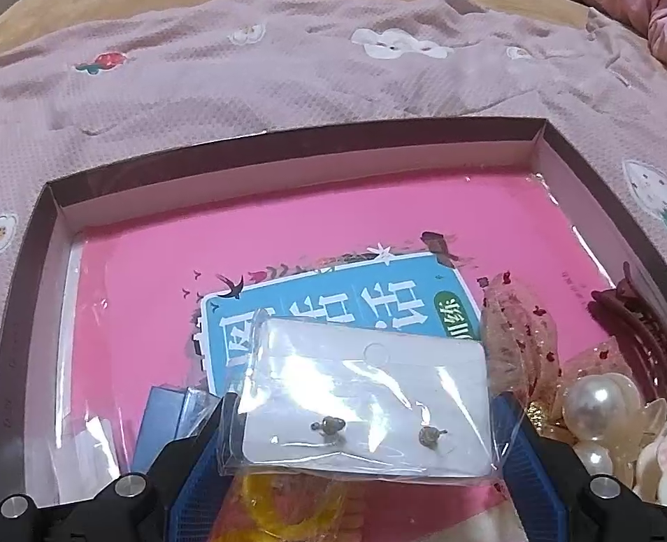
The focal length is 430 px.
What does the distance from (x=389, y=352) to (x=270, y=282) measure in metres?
0.096

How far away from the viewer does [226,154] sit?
213mm

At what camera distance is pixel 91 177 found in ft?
0.643

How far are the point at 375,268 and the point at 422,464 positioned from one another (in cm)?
11.7

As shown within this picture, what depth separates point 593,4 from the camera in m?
0.706

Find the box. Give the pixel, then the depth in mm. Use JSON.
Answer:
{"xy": [298, 143], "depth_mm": 219}

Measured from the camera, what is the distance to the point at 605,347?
0.510 ft

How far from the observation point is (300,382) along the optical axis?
106 millimetres

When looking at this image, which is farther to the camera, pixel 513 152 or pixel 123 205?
pixel 513 152

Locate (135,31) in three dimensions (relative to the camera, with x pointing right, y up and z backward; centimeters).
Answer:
(-22.0, 26.2, -38.2)

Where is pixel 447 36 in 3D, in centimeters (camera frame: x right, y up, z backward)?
(11.2, 24.5, -38.8)

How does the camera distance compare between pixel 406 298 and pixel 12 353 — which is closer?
pixel 12 353

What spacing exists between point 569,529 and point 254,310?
5.99 inches

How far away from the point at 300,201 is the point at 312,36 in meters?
0.219

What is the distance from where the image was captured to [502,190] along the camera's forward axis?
9.74 inches

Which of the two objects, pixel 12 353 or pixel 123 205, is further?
pixel 123 205

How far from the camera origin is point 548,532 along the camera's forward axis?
0.209 ft

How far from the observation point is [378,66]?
0.326 m
